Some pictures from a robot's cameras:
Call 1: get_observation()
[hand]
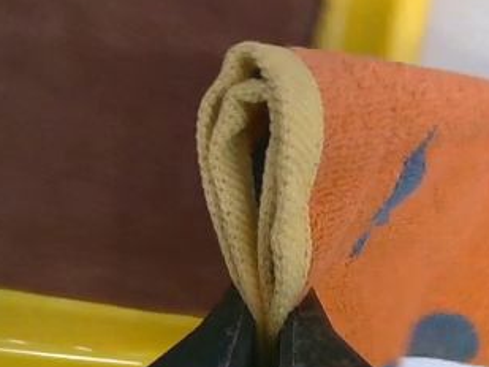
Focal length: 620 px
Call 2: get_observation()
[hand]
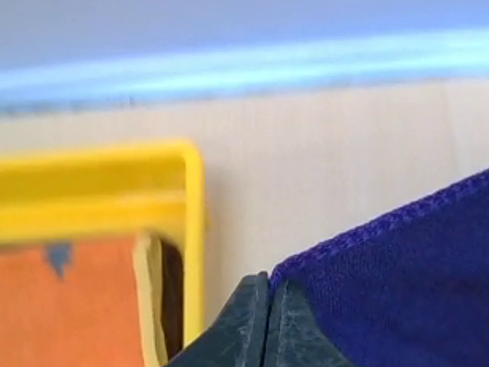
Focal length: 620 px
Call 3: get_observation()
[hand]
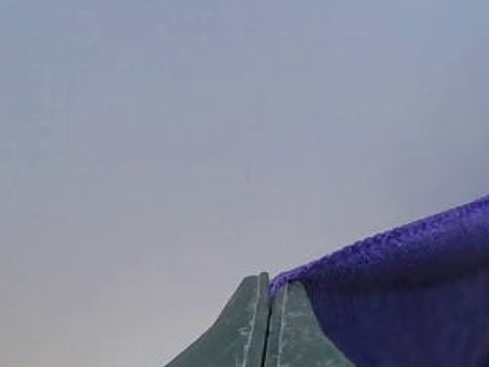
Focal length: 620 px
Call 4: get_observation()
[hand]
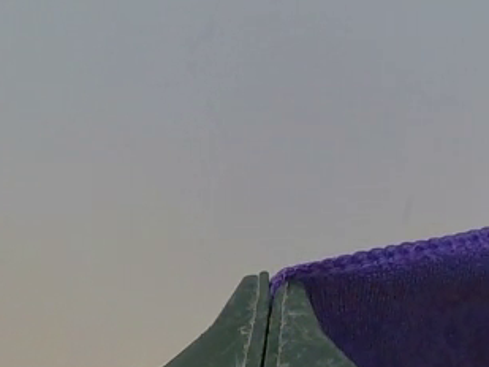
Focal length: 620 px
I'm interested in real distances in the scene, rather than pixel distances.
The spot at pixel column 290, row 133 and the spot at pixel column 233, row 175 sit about 0.052 m from each other.
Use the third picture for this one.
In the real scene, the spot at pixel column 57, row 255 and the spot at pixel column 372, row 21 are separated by 0.441 m, point to point.
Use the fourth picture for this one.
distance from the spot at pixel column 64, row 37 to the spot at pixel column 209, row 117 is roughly 0.105 m
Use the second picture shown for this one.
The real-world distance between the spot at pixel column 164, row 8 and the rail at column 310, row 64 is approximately 0.140 m.
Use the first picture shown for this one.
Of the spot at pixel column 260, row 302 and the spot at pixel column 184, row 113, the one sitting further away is the spot at pixel column 184, row 113.
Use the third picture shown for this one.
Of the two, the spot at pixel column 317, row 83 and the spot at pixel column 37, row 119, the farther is the spot at pixel column 317, row 83.
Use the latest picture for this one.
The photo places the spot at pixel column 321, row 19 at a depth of 0.409 m.
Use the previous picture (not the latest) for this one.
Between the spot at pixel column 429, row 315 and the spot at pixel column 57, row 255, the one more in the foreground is the spot at pixel column 429, row 315.
